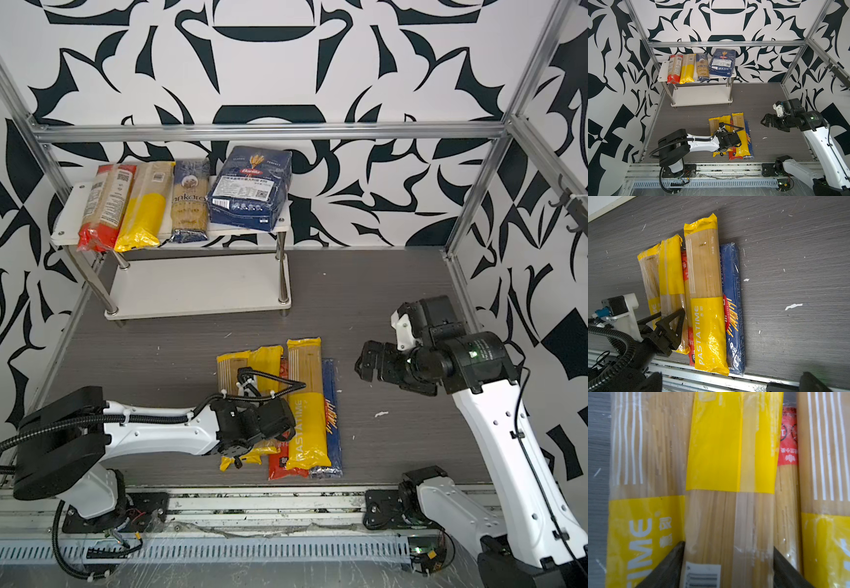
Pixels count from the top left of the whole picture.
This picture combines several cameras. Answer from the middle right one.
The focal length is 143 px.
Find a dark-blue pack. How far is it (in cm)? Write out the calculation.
Position in the image: (733, 292)
Edges: (728, 243), (737, 374)
Size in pixels = sqrt((737 - 728)^2 + (374 - 243)^2) = 131 px
True size: about 27.0 cm
Distance from the camera = focal length * true size / size in pixels = 143 * 27.0 / 131 = 29.5 cm
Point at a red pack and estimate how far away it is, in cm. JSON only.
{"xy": [684, 264], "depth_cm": 35.1}
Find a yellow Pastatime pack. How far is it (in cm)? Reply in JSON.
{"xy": [650, 274], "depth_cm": 39.4}
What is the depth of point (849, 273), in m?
0.257
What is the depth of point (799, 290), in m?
0.290
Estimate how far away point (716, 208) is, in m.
0.336
